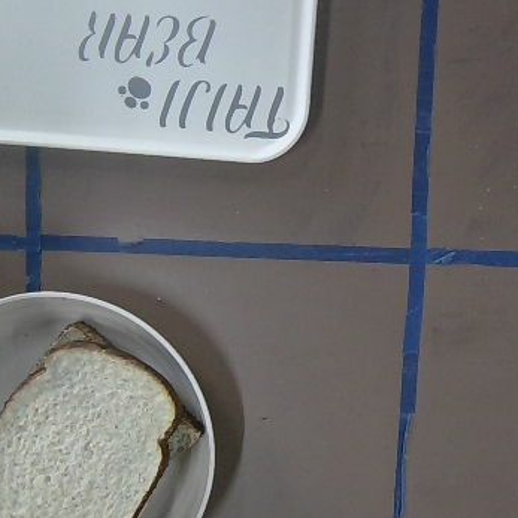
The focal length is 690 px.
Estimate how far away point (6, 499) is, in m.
0.444
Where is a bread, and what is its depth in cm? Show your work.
Location: (64, 470)
Endpoints: (1, 413), (147, 498)
Size in the image = √((147 - 1)² + (498 - 413)²) = 169 px
True size ≈ 10.8 cm
Depth = focal length × true size / size in the image = 690 × 10.8 / 169 = 44.1 cm
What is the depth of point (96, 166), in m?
0.446
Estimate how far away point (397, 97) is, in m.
0.435
